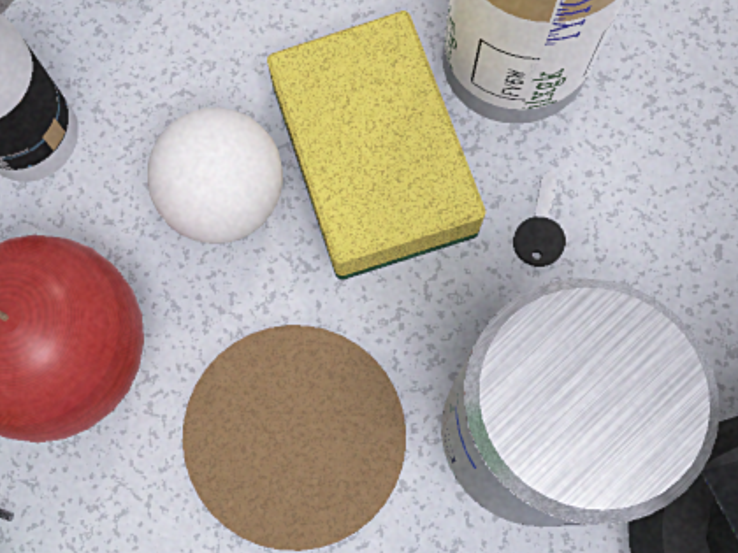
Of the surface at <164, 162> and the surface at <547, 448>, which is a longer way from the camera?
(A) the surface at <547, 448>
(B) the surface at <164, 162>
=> B
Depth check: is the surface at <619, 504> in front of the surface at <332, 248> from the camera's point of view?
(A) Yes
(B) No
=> A
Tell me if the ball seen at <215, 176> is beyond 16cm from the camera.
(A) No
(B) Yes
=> B
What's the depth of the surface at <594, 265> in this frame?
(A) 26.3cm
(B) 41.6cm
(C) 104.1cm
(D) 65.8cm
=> B
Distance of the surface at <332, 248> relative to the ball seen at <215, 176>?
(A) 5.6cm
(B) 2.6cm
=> A
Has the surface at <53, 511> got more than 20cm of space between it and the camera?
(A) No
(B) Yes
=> B
